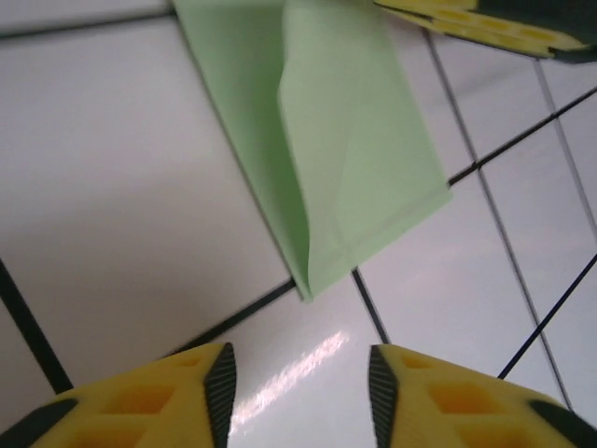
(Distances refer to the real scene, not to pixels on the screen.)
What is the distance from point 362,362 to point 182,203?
91 mm

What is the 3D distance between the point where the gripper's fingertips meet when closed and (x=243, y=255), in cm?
4.4

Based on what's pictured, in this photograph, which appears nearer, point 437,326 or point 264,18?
point 264,18

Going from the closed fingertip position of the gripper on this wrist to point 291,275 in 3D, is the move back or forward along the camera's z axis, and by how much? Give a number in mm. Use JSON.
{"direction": "forward", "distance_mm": 39}

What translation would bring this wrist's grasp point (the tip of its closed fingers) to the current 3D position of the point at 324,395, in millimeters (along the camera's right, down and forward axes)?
(9, 27, 40)

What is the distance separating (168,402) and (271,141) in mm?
94

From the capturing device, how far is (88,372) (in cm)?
9.9

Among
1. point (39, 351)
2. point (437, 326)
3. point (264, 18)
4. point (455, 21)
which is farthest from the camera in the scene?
point (437, 326)

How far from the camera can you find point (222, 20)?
0.130 metres

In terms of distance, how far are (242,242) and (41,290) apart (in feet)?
0.190

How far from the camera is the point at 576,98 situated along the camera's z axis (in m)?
0.262

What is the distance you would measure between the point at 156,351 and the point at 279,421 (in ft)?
0.160

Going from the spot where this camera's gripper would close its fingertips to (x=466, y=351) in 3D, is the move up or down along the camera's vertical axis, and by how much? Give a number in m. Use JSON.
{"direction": "down", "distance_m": 0.025}

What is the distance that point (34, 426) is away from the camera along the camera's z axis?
5.7 cm

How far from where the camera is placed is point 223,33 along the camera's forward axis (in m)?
0.130

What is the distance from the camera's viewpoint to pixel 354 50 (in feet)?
0.525

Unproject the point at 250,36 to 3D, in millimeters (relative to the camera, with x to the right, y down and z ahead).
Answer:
(-17, -70, 135)

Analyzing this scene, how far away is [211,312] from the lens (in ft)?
0.384

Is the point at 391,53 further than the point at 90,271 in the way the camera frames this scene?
Yes

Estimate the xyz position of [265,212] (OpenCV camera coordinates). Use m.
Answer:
(-0.011, -0.005, 0.130)

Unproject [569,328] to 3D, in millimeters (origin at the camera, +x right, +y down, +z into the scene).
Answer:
(167, 62, 223)

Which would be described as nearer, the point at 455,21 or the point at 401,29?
the point at 455,21

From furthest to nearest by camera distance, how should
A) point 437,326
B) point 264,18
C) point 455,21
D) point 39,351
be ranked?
point 437,326, point 264,18, point 455,21, point 39,351

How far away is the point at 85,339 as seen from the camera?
0.099 metres

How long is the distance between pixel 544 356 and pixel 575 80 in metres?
0.197

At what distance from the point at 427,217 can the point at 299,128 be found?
75 mm

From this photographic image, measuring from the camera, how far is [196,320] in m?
0.115
